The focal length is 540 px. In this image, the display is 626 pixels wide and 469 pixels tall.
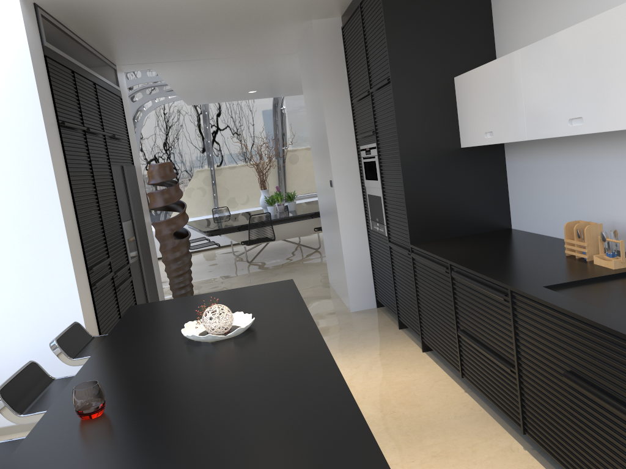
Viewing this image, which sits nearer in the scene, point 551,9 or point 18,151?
point 551,9

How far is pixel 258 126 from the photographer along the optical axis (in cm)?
1184

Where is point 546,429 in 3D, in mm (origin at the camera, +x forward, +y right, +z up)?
(2478, 1069, -893)

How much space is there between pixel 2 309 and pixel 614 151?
392 centimetres

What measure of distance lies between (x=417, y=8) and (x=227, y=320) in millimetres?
2728

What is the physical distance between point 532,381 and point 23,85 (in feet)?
11.4

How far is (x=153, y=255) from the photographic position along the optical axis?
640cm

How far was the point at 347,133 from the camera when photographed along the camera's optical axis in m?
5.35

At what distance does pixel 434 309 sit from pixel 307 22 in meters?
3.11

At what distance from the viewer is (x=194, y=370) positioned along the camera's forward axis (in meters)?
2.04

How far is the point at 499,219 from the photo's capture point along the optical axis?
13.6 ft

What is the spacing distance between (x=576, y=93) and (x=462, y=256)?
3.89 ft

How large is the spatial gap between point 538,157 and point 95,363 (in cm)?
299

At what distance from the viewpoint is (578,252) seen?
2941mm

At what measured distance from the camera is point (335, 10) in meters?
4.97

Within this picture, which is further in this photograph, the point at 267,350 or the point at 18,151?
the point at 18,151

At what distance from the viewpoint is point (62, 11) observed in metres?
3.97

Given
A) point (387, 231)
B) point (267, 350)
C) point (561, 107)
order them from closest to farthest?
point (267, 350) < point (561, 107) < point (387, 231)

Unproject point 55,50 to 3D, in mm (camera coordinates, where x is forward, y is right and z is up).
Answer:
(3957, -1881, 1341)

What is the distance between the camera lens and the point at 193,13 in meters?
4.45

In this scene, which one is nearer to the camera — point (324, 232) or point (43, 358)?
point (43, 358)

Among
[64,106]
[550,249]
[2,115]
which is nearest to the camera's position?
[550,249]

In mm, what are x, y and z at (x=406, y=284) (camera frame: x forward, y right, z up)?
(4401, 757, -404)
